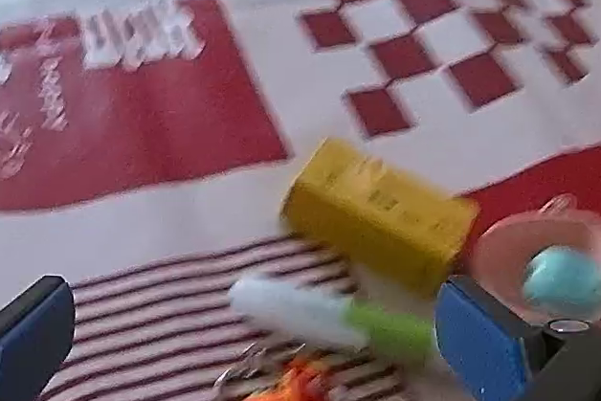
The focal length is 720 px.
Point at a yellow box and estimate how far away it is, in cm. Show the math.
Position in the image: (375, 212)
Edge pixels: (295, 178), (462, 257)
Apparent size = sqrt((462 - 295)^2 + (257 - 178)^2) = 185 px
Real size ≈ 7.2 cm
Distance from the camera = focal length * real size / apparent size = 720 * 7.2 / 185 = 28.0 cm
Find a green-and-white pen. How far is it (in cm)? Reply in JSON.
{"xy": [331, 314], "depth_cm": 25.4}
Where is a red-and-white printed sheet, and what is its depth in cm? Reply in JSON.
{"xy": [72, 101], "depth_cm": 34.1}
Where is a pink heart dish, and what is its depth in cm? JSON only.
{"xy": [508, 251], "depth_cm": 28.0}
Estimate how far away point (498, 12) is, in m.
0.406
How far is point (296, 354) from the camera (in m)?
0.260
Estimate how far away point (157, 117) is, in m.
0.339
